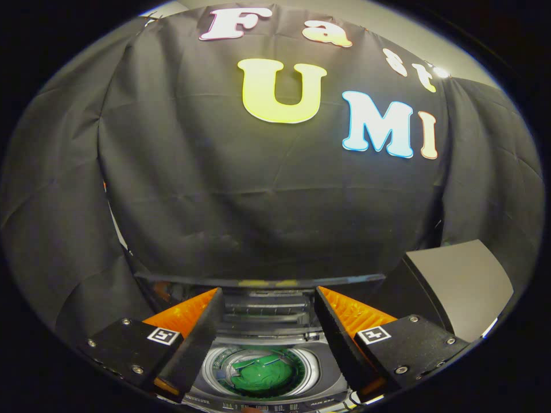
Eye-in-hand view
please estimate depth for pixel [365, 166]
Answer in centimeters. 67.8 cm
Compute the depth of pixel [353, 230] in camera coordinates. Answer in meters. 0.769 m
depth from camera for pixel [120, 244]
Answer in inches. 18.4 in
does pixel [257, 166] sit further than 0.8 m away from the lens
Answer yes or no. No
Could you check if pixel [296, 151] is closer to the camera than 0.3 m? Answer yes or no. No
